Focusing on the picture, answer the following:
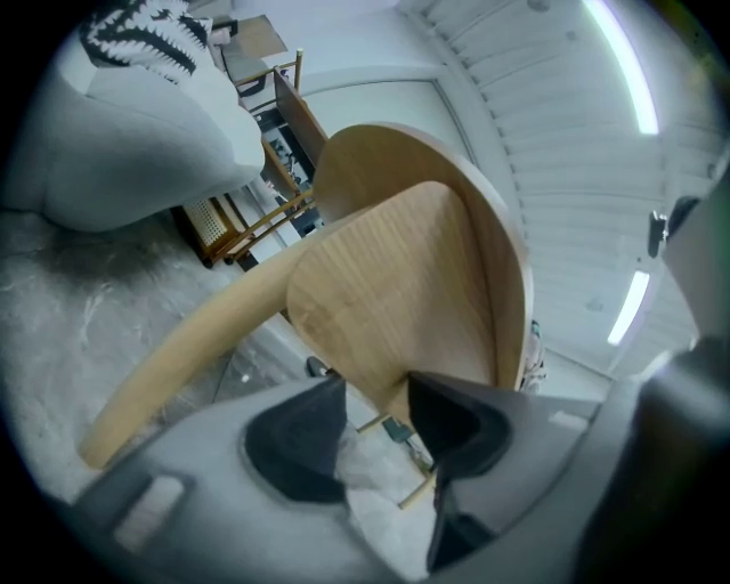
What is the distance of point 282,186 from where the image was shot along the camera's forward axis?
0.611 meters

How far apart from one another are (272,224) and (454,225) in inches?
37.55

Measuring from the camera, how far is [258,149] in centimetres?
33.9

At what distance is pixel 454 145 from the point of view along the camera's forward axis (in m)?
1.405

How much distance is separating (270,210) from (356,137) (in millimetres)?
960

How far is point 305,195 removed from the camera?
58.5 cm

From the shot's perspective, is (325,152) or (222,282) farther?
(222,282)

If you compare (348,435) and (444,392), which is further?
(348,435)

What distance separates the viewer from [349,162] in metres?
0.151

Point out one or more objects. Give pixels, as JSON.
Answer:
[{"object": "wooden drawer", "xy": [388, 298]}]

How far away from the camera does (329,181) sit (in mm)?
214

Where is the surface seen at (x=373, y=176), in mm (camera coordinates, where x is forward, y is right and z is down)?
(137, 1, -101)

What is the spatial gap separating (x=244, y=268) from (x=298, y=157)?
84.5 centimetres

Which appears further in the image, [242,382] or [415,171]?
[242,382]

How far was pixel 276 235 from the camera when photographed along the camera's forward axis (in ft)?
2.843

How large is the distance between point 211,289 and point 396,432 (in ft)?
4.322

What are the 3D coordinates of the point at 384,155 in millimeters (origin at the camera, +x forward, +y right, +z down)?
(111, 10, -101)

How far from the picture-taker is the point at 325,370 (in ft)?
2.900
